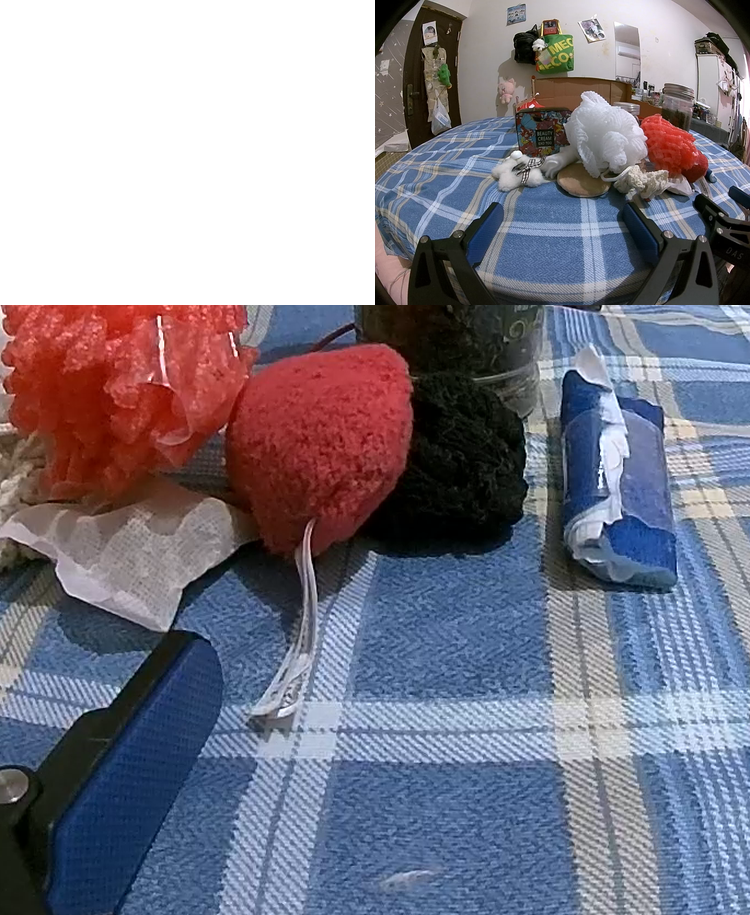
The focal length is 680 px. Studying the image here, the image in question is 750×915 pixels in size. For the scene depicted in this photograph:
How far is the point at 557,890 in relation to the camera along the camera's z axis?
86 millimetres

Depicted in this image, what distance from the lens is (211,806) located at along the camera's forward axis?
0.331 feet

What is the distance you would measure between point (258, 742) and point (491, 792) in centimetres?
3.8

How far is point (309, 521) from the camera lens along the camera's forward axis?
121 millimetres

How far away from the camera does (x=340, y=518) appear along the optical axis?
12.1 cm

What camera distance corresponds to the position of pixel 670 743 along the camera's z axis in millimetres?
102

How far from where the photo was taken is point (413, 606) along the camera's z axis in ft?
0.44

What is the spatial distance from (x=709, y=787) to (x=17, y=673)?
0.412 ft

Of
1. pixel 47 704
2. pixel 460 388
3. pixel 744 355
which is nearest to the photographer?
pixel 47 704

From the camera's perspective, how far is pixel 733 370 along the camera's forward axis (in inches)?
8.16

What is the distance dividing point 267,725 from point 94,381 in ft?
0.22

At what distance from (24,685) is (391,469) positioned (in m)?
0.08

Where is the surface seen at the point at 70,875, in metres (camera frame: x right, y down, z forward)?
(-0.037, 0.033, 0.071)

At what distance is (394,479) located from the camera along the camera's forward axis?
0.12 meters

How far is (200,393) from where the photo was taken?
116 mm

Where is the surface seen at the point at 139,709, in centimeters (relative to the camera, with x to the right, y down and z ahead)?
(-3.4, 1.5, 9.2)

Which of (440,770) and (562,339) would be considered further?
(562,339)

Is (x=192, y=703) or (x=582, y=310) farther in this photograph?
(x=582, y=310)

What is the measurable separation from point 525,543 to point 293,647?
56 mm

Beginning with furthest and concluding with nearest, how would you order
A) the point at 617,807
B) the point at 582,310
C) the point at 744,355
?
the point at 582,310, the point at 744,355, the point at 617,807

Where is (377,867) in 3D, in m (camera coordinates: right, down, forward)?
(-0.001, 0.037, 0.091)

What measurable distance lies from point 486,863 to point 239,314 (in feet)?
0.38
